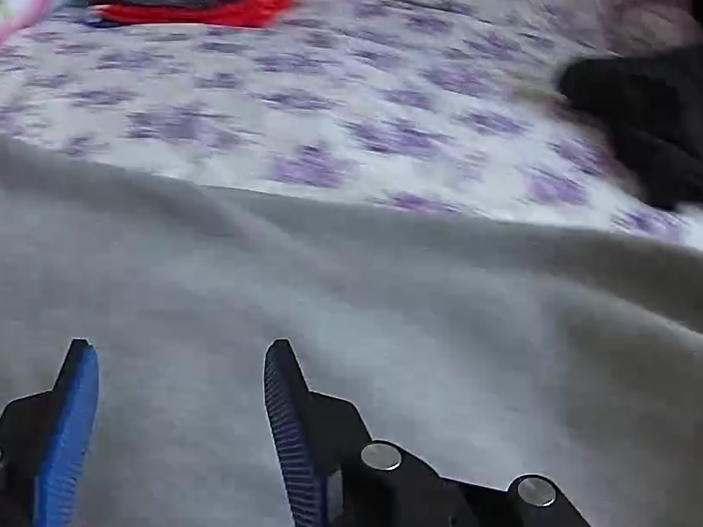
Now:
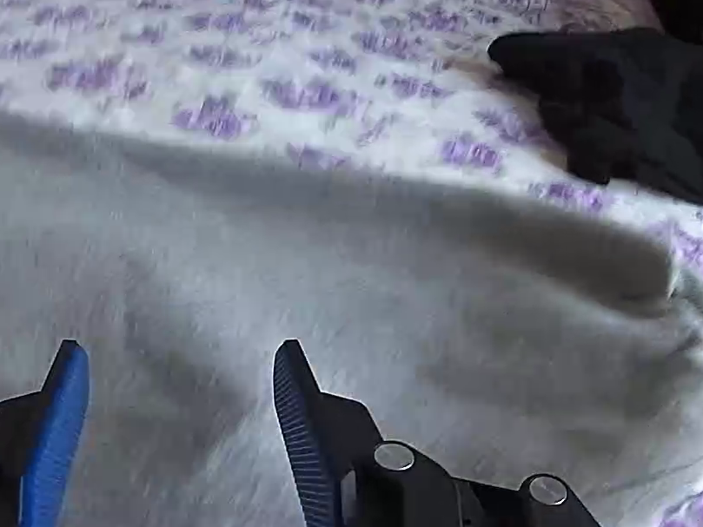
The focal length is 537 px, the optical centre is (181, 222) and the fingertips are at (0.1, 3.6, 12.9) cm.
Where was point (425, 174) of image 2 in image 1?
[519, 213]
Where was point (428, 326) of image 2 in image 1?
[513, 357]
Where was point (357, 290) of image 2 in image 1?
[449, 329]
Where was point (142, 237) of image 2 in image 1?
[245, 288]
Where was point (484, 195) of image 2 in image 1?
[573, 231]
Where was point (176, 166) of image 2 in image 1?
[279, 216]
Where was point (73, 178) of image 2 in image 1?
[175, 232]
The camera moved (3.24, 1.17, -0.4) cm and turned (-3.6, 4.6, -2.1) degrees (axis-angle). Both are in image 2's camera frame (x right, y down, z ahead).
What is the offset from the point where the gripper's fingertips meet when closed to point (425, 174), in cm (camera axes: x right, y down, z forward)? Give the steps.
Same point in image 1: (519, 213)
Lens distortion: too large to triangulate
Depth by eye ≈ 27.0 cm
Right of the camera ≈ 13.3 cm
Down from the camera ≈ -2.6 cm
From the fingertips = (right, down, depth) - fingertips = (13.3, -2.6, 27.0) - (0.1, 3.6, 12.9) = (13.2, -6.2, 14.1) cm
Between the fingers? no
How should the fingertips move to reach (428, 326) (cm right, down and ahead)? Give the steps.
Same point in image 1: (513, 357)
Lens distortion: too large to triangulate
Depth by eye ≈ 16.1 cm
Right of the camera ≈ 8.1 cm
Down from the camera ≈ 3.4 cm
From the fingertips = (right, down, depth) - fingertips = (8.1, 3.4, 16.1) - (0.1, 3.6, 12.9) = (8.0, -0.2, 3.2) cm
Between the fingers? no
